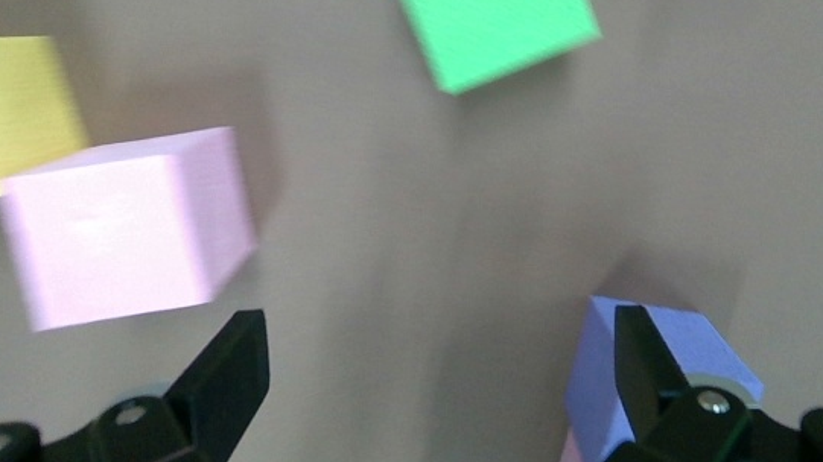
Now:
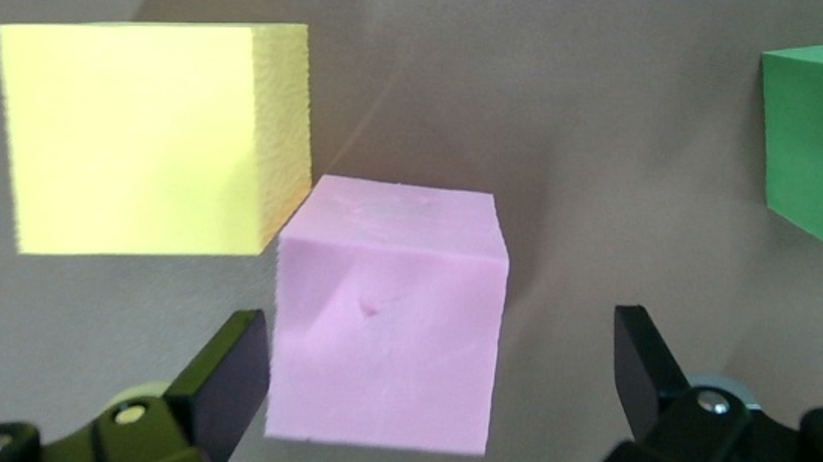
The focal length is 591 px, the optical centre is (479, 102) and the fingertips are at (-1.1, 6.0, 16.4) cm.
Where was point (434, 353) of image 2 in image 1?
[137, 237]
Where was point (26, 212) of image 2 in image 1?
out of view
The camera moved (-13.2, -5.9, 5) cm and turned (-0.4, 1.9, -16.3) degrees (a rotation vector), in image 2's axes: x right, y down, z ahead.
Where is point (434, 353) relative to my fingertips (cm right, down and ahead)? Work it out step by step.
Same point in image 1: (137, 237)
Lens distortion: small
With the camera's turn undone = (137, 237) rotated by (0.4, -1.9, 16.3) degrees = (87, 129)
Parallax in x = 87 - 434 = -347 px
Pixels from centre = 87 - 479 = -392 px
Depth = (focal length * move right - pixels from centre * move ahead) / parallax = (591 * (-13.2) - (-392) * 5) / (-347) = (-7801.2 - (-1960)) / (-347) = -5841.2 / (-347) = 16.8 cm
Right of the camera = (x - centre x) * depth / focal length = (434 - 479) * 16.8 / 591 = -1.3 cm
Down from the camera = (y - centre y) * depth / focal length = (353 - 102) * 16.8 / 591 = 7.1 cm
From the fingertips = (right, down, depth) - fingertips = (-1.3, 7.1, 16.8) - (-1.1, 6.0, 16.4) = (-0.2, 1.1, 0.4) cm
Between the fingers? maybe
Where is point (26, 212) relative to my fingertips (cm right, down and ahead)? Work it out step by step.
Same point in image 1: out of view, so can't triangulate
Estimated depth: about 14.9 cm
Right of the camera: about -11.6 cm
Down from the camera: about 2.8 cm
From the fingertips = (right, down, depth) - fingertips = (-11.6, 2.8, 14.9) - (-1.1, 6.0, 16.4) = (-10.5, -3.2, -1.5) cm
Between the fingers? no
